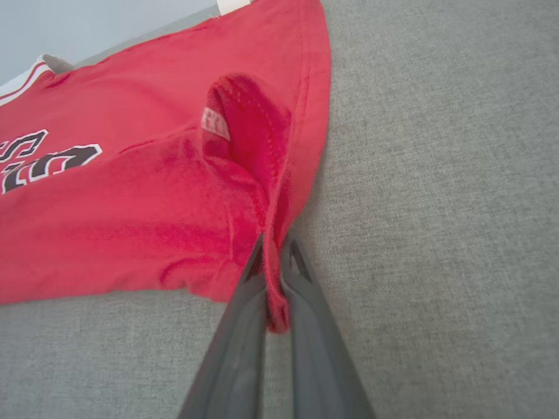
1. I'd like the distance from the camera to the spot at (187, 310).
Roughly 4.7 in from the viewpoint.
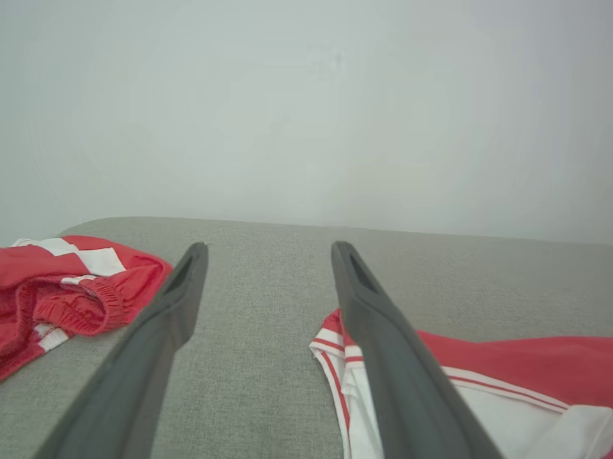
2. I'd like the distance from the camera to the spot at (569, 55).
Roughly 23.2 in from the viewpoint.
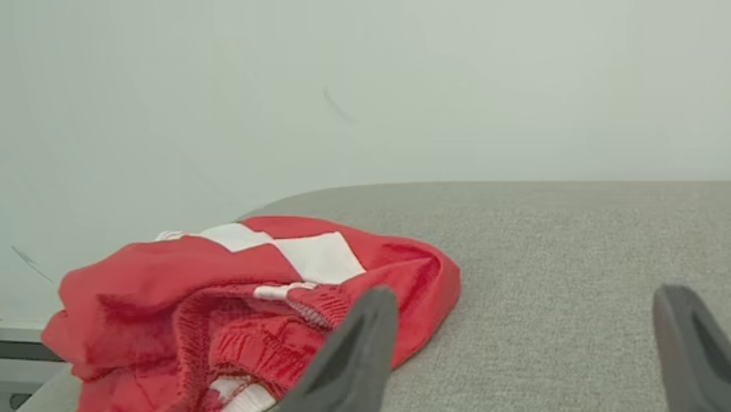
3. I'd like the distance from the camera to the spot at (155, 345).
Roughly 12.2 in from the viewpoint.
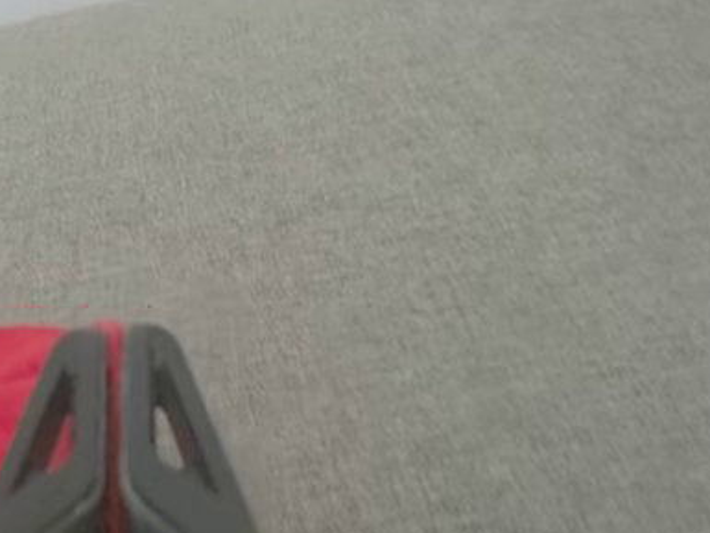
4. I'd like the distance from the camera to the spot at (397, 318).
Roughly 7.3 in from the viewpoint.
